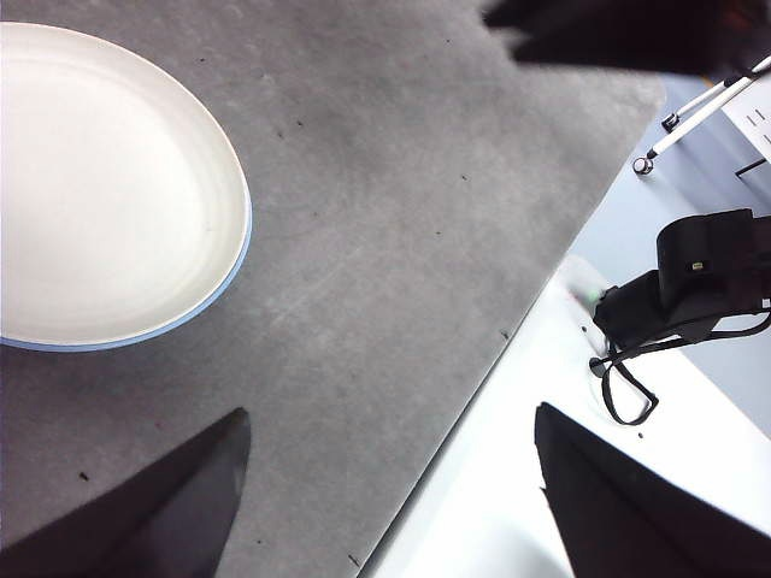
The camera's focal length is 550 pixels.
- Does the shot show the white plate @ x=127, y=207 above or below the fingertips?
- Above.
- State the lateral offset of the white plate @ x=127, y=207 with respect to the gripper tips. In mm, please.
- 160 millimeters left.
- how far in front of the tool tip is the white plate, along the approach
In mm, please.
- 219 millimeters.
